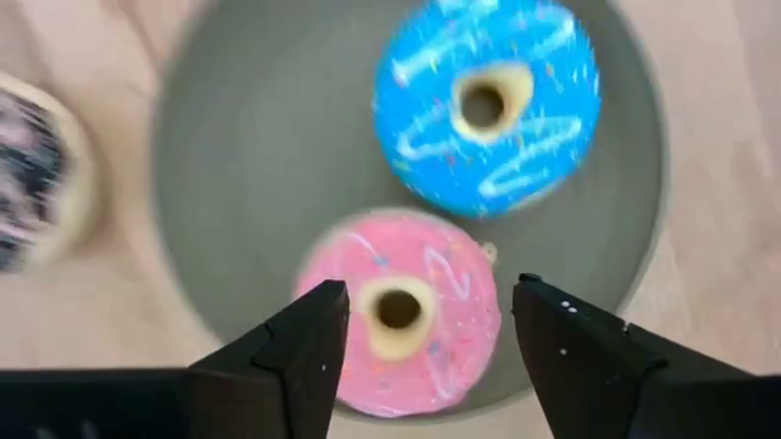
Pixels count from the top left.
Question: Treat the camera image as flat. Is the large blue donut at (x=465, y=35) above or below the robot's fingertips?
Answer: above

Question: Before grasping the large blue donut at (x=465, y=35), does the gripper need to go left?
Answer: no

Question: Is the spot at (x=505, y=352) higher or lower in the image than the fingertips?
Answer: lower

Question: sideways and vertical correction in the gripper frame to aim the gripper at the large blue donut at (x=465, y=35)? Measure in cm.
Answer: right: 1.4 cm, up: 6.8 cm

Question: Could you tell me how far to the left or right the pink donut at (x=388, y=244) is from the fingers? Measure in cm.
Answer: left: 1.2 cm

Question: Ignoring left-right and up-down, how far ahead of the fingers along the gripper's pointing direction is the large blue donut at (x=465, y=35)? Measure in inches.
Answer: approx. 2.0 in

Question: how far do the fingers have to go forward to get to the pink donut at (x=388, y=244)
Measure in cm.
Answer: approx. 3.5 cm

